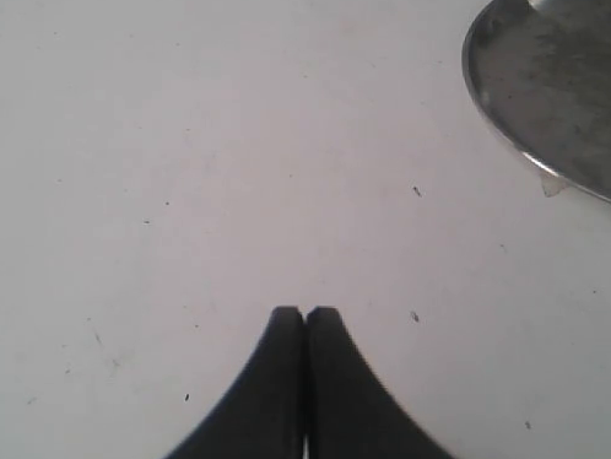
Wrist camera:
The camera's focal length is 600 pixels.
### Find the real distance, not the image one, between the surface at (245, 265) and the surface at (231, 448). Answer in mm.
Straight line: 199 millimeters.

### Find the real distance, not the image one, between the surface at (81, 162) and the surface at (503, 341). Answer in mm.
Straight line: 237 millimeters.

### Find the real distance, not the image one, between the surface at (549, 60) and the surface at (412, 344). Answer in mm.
Straight line: 218 millimeters.

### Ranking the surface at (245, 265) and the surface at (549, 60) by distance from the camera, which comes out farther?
That would be the surface at (549, 60).

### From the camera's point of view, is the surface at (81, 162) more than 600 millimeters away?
no

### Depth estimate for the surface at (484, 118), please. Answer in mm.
It's 331 millimeters away.

